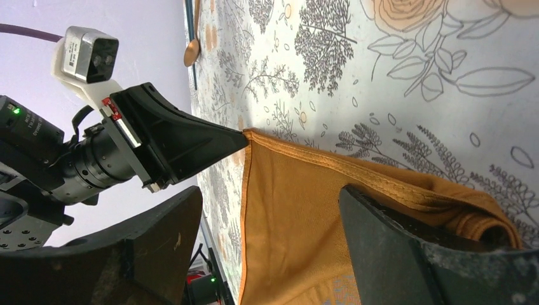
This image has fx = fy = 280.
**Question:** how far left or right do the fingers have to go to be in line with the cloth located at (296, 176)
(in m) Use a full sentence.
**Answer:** The lateral offset of the cloth located at (296, 176) from the gripper fingertips is 0.019 meters right.

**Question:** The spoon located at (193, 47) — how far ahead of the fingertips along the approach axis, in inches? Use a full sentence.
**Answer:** Along where the gripper points, the separation between its tips and the spoon located at (193, 47) is 14.3 inches.

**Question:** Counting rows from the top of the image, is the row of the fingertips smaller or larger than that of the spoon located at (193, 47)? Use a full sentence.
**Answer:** The row number is larger for the fingertips.

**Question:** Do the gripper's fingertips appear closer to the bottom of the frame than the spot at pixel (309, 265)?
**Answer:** No.

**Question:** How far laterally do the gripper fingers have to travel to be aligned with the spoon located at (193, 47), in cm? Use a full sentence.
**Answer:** Measured sideways from the fingers, the position of the spoon located at (193, 47) is 13.5 centimeters left.

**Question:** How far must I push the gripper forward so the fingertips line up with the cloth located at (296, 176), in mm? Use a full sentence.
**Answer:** The axial distance from the jaws to the cloth located at (296, 176) is 36 millimeters.

